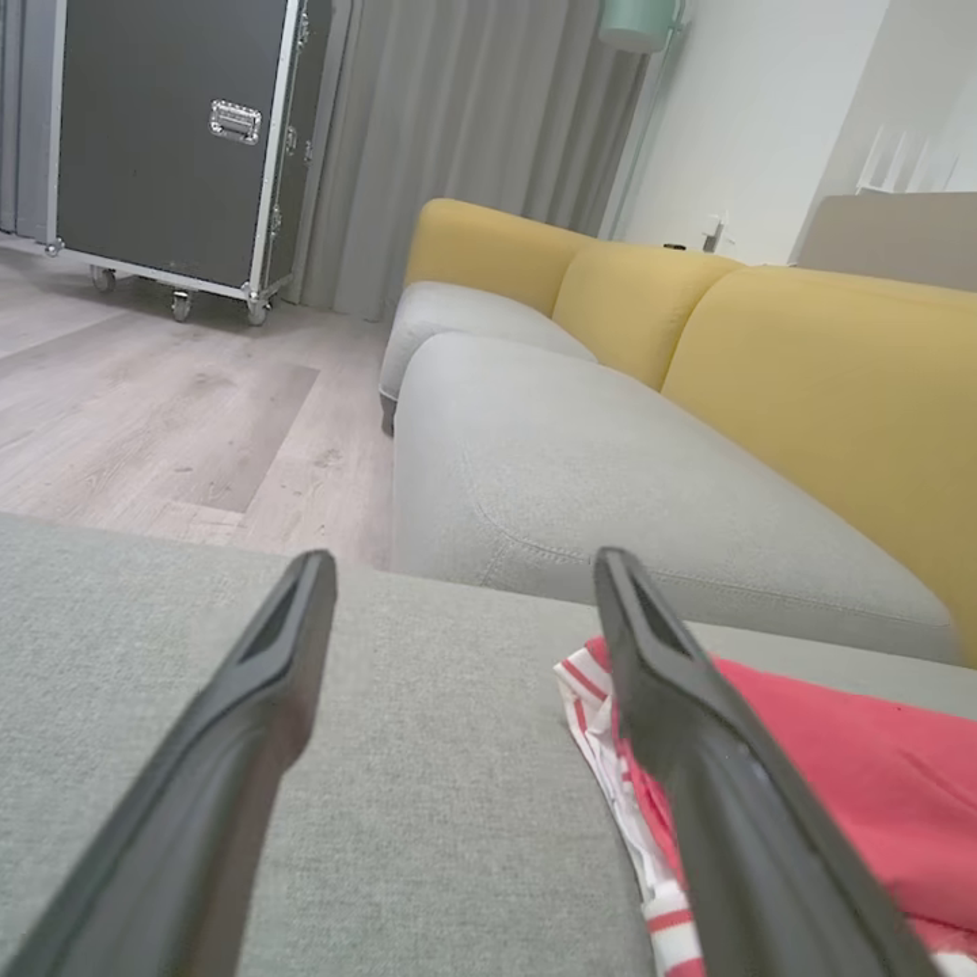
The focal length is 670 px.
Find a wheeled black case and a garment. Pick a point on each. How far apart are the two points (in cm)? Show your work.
Wheeled black case: at (175, 136), depth: about 211.6 cm
Garment: at (881, 801), depth: about 22.9 cm
Difference across the image: about 171.3 cm
Depth difference = 211.6 - 22.9 = 188.7 cm
Total distance = sqrt(difference across the image^2 + depth difference^2) = sqrt(171.3^2 + 188.7^2) = 254.9 cm
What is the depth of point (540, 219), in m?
3.358
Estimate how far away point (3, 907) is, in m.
0.163
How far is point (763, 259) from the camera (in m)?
1.854
